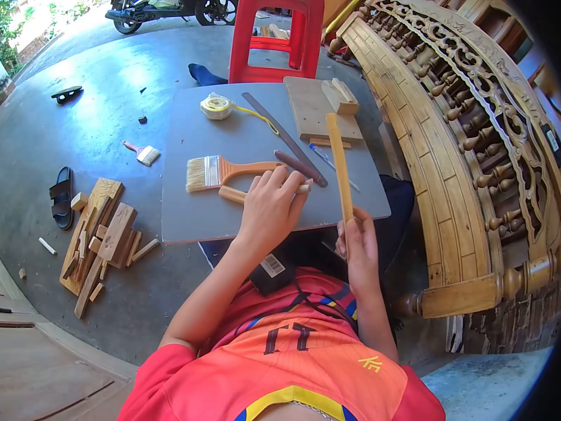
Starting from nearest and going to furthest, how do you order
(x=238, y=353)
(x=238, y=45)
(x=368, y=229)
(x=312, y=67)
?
(x=238, y=353), (x=368, y=229), (x=238, y=45), (x=312, y=67)

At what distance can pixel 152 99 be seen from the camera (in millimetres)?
732

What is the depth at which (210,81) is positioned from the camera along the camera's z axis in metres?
0.725

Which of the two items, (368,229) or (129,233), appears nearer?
(368,229)

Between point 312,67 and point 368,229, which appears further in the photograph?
point 312,67

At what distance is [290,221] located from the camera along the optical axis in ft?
1.074

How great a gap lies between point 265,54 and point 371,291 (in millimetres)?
1244

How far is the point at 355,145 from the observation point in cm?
47.0

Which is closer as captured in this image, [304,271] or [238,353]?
[238,353]

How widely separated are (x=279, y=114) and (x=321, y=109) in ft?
0.343

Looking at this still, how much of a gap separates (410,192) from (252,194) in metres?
0.540

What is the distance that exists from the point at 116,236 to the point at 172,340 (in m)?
0.348

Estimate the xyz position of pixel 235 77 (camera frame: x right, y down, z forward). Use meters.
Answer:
(-0.151, -0.492, 0.674)

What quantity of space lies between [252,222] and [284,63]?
1.041 m

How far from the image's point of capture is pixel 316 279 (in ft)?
1.295

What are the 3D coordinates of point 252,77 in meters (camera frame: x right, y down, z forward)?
(-0.089, -0.491, 0.683)

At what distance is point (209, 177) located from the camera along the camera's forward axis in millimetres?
371

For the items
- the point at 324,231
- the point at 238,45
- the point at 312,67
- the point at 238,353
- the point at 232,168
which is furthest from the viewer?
the point at 312,67

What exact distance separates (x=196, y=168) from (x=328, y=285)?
0.331 meters

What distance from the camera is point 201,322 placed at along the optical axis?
0.969 ft

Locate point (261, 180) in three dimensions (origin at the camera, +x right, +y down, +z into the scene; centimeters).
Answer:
(-2.9, -4.6, 33.1)

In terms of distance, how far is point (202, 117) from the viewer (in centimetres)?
42.7

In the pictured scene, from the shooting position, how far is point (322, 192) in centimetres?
41.5
